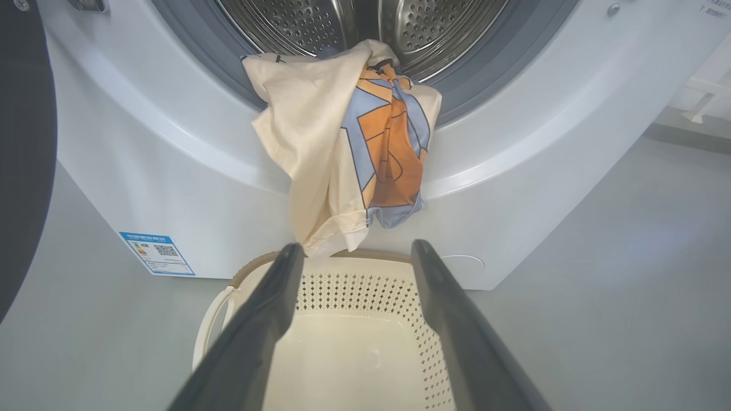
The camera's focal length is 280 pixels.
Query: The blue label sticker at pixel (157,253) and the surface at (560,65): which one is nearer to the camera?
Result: surface at (560,65)
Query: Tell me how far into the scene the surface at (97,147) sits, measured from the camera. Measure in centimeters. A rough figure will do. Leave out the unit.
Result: 27
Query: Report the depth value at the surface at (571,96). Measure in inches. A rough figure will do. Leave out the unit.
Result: 9
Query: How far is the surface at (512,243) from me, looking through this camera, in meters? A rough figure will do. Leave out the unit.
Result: 0.37
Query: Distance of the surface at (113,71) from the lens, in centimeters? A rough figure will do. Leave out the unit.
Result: 23
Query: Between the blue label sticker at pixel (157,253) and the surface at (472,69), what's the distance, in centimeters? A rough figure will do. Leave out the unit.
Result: 47
